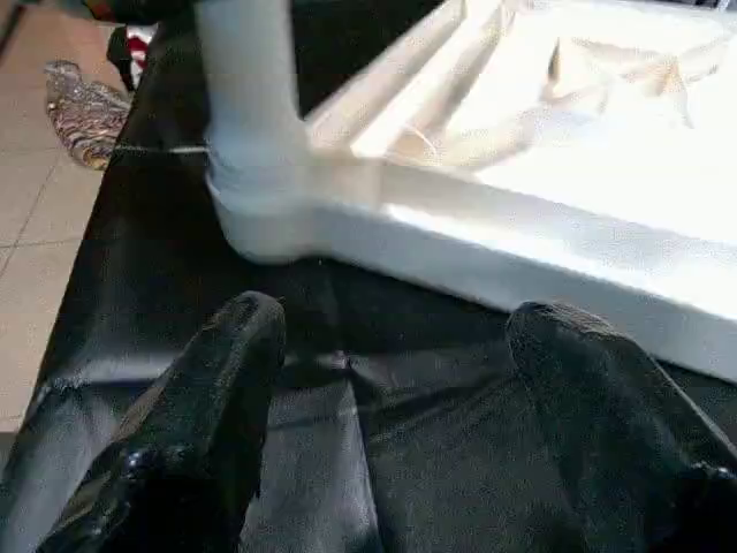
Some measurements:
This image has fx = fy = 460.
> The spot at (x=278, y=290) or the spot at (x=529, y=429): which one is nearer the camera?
The spot at (x=529, y=429)
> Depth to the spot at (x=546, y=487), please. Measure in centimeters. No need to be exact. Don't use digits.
Sixteen centimetres
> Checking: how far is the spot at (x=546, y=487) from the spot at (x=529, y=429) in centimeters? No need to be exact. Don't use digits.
Two centimetres
